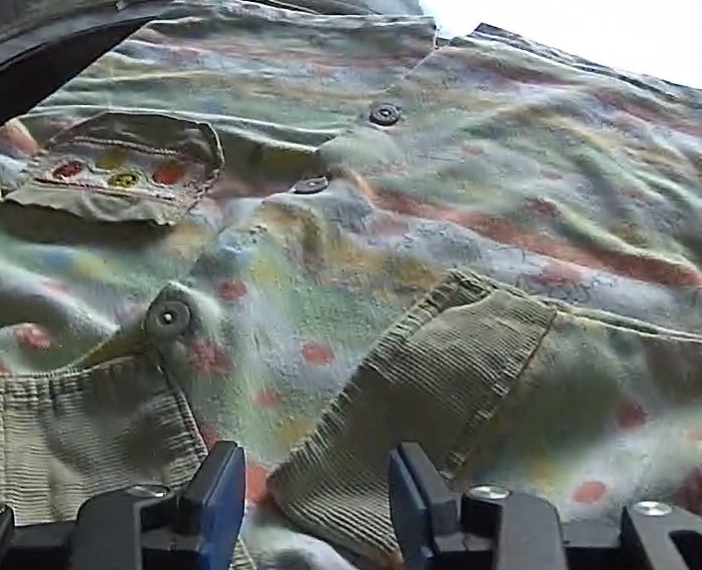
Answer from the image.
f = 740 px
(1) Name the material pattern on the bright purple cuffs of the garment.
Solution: The cuffs are not bright purple; they are greenish-beige with a ribbed texture.
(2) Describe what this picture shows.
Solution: A multicoloured, patterned buttoned garment with ribbed greenish-beige cuffs lies spread out in front of a gripper with two dark fingers.
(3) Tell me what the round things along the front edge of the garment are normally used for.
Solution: They are buttons, normally used to fasten the garment closed.
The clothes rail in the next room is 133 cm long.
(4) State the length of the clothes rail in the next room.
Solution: The clothes rail is 133 cm long.
(5) Tell me the distance from the camera to the surface at (195, 360).
Solution: 201 millimeters
(6) Judge whether the surface at (254, 301) lies more than 370 millimeters away from the camera.
Solution: no
(7) I want the depth gap: how far behind the folded sleeve seen at (615, 388) is the surface at (240, 26)?
Solution: 207 millimeters
